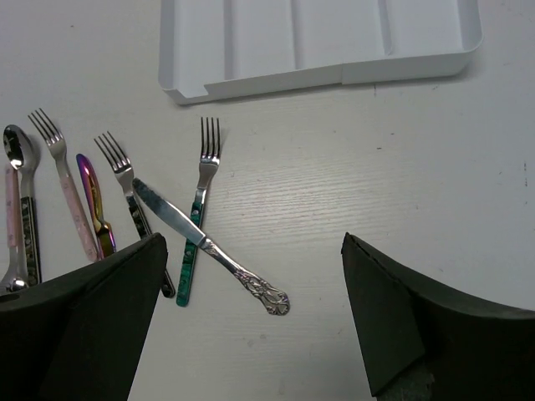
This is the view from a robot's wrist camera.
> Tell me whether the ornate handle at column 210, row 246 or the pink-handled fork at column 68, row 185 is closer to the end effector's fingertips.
The ornate handle is the closer one.
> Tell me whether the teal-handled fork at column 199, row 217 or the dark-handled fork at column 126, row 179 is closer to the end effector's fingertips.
The teal-handled fork is the closer one.
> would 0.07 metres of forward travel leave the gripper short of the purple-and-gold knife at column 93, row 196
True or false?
true
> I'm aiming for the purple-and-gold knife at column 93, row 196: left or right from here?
It's left for the purple-and-gold knife at column 93, row 196.
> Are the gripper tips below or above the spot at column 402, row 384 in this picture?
The gripper tips appear above the spot at column 402, row 384 in the picture.
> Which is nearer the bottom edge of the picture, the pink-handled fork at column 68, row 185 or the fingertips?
The fingertips are nearer the bottom of the picture than the pink-handled fork at column 68, row 185.
